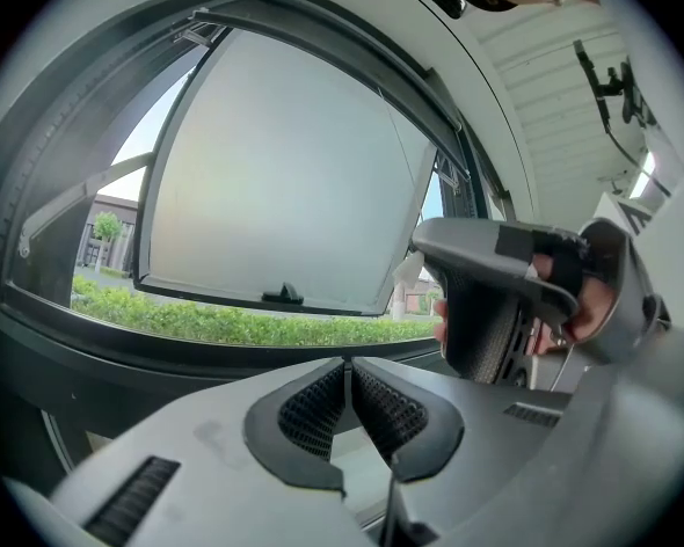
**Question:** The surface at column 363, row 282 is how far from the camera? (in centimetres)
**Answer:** roughly 60.9 centimetres

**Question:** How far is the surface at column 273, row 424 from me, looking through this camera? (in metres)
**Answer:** roughly 0.045 metres

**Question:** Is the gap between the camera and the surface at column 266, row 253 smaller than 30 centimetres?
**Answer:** no

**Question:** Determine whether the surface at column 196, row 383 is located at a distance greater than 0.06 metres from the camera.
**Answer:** yes

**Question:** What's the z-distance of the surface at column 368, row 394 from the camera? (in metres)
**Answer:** roughly 0.085 metres

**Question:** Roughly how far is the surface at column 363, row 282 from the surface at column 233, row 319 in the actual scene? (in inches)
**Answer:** roughly 36.3 inches

